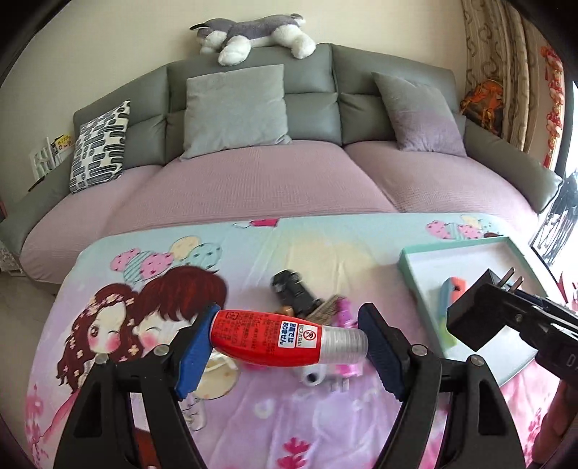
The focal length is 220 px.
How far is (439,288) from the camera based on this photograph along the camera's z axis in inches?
10.29

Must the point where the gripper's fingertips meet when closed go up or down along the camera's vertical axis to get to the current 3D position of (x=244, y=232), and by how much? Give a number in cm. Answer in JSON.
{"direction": "up", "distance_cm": 6.3}

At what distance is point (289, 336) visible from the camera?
94mm

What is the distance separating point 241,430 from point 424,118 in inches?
41.60

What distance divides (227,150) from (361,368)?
742 millimetres

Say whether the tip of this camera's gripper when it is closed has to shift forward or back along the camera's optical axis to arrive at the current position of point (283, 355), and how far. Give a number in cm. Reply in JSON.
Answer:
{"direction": "back", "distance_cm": 4.1}

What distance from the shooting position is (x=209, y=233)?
1.242 ft

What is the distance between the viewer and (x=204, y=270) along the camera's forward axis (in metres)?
0.308

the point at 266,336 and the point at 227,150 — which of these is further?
the point at 227,150

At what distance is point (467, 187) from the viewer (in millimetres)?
495

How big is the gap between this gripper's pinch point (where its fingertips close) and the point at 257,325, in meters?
0.037

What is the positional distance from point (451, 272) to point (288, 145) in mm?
634

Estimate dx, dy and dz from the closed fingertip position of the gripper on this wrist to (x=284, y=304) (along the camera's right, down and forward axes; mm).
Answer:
(-4, 29, 118)

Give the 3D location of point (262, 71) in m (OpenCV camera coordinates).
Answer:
(-0.100, -0.699, 0.667)

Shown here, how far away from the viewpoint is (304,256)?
0.325m

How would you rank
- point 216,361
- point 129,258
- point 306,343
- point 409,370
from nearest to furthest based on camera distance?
point 409,370 < point 306,343 < point 216,361 < point 129,258

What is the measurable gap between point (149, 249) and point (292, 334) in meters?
0.361

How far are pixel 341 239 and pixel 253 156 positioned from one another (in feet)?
1.472

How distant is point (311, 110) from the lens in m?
0.788

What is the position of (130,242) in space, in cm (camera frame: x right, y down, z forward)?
(-32.0, -1.2, 36.9)

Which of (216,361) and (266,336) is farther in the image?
(216,361)

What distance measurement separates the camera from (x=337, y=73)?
78.2 centimetres

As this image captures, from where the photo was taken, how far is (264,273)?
0.303m

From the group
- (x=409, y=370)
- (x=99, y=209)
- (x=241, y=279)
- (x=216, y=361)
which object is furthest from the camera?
(x=99, y=209)

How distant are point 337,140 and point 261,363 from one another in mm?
959

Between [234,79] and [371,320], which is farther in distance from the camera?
[234,79]

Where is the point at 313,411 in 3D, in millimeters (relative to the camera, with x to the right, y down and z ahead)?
(25, 159, 174)
